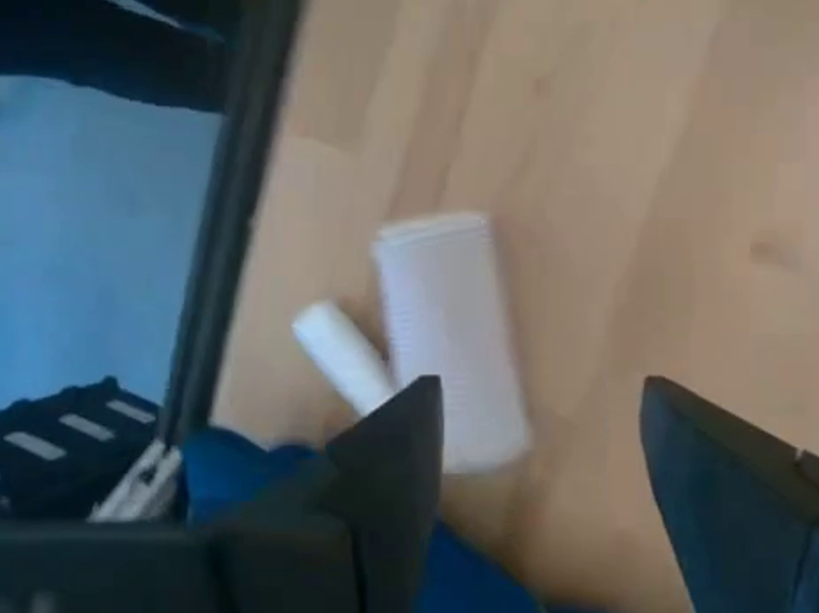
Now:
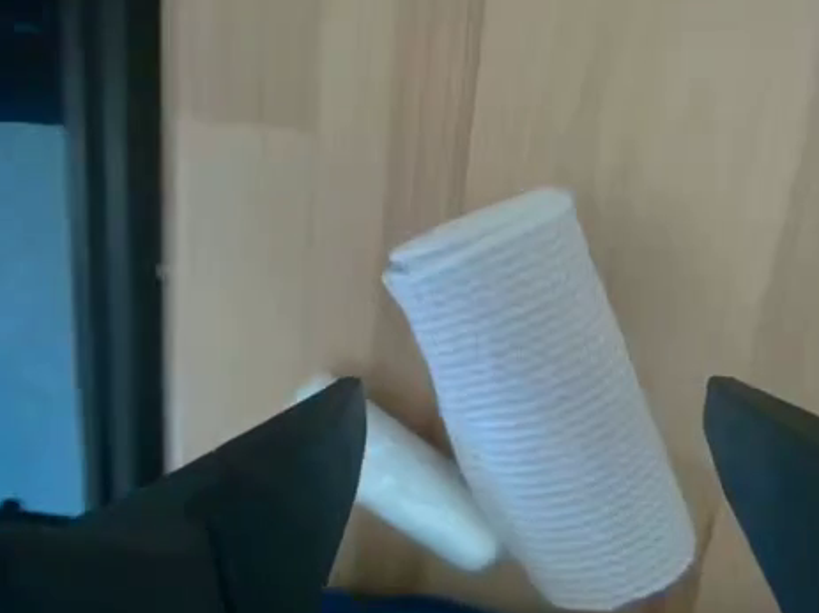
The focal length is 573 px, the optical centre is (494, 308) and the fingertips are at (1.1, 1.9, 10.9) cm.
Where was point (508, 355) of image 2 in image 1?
[429, 299]
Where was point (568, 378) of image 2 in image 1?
[463, 320]
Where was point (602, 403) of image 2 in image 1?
[480, 336]
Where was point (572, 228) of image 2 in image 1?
[483, 237]
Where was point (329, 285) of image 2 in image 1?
[346, 245]
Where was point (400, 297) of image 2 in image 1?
[379, 257]
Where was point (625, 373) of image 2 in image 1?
[497, 321]
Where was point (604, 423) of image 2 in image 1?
[480, 348]
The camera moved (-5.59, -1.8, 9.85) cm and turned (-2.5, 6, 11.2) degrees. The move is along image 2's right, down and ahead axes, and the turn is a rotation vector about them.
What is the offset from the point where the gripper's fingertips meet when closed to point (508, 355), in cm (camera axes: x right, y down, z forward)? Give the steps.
Same point in image 1: (429, 299)
Lens distortion: small
Without the rotation = (429, 299) rotated by (2.5, -6, -11.2) degrees = (365, 293)
Disparity in x = 365 - 508 = -143 px
Pixels from centre = 365 - 494 = -129 px
Depth = (focal length * move right - pixels from centre * move ahead) / disparity = (573 * (-5.59) - (-129) * 9.85) / (-143) = (-3203.07 - (-1270.65)) / (-143) = -1932.42 / (-143) = 13.5 cm
Right of the camera = (x - centre x) * depth / focal length = (508 - 494) * 13.5 / 573 = 0.3 cm
Down from the camera = (y - centre y) * depth / focal length = (355 - 308) * 13.5 / 573 = 1.1 cm
From the fingertips = (right, down, depth) - fingertips = (0.3, 1.1, 13.5) - (1.1, 1.9, 10.9) = (-0.8, -0.8, 2.6) cm
If I closed now, would that point be between the fingertips? no
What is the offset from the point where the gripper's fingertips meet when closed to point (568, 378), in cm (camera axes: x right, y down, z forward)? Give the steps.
Same point in image 1: (463, 320)
Lens distortion: small
Without the rotation = (463, 320) rotated by (2.5, -6, -11.2) degrees = (403, 307)
Disparity in x = 403 - 568 = -165 px
Pixels from centre = 403 - 494 = -91 px
Depth = (focal length * move right - pixels from centre * move ahead) / disparity = (573 * (-5.59) - (-91) * 9.85) / (-165) = (-3203.07 - (-896.35)) / (-165) = -2306.72 / (-165) = 14.0 cm
Right of the camera = (x - centre x) * depth / focal length = (568 - 494) * 14.0 / 573 = 1.8 cm
Down from the camera = (y - centre y) * depth / focal length = (378 - 308) * 14.0 / 573 = 1.7 cm
From the fingertips = (right, down, depth) - fingertips = (1.8, 1.7, 14.0) - (1.1, 1.9, 10.9) = (0.7, -0.2, 3.1) cm
If I closed now, would that point be between the fingertips? no
